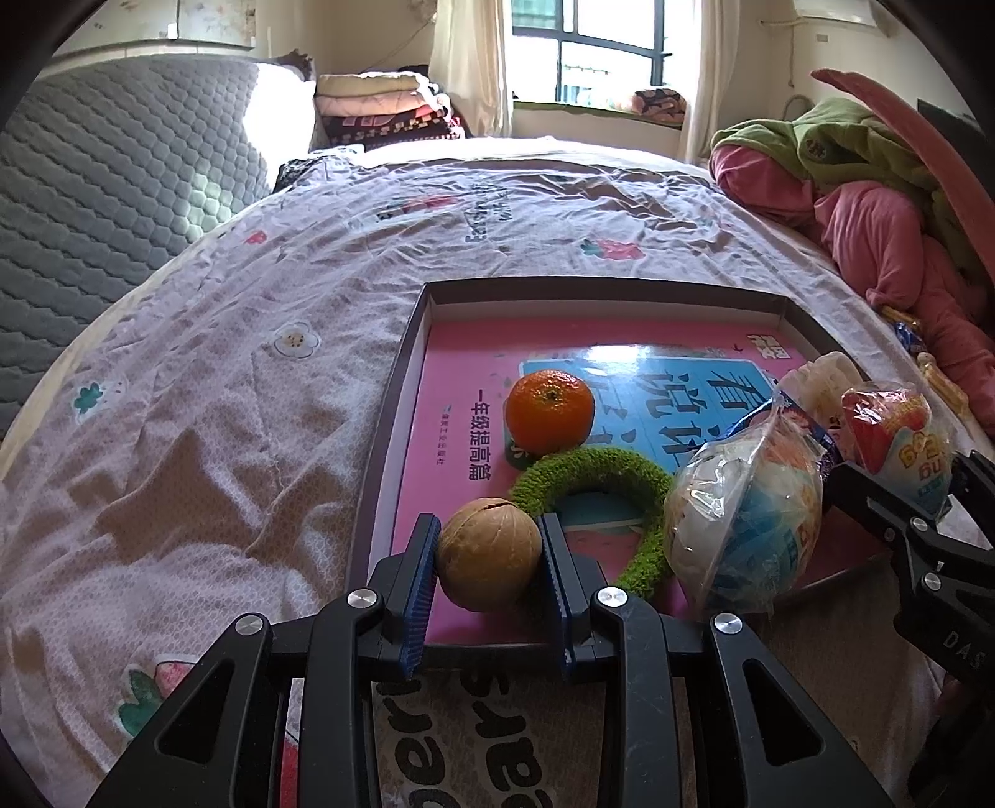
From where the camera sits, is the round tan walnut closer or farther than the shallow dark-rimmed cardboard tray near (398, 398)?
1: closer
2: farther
1: closer
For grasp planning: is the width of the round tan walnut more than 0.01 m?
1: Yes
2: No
1: Yes
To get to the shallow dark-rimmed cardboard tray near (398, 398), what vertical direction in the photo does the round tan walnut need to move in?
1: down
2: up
2: up
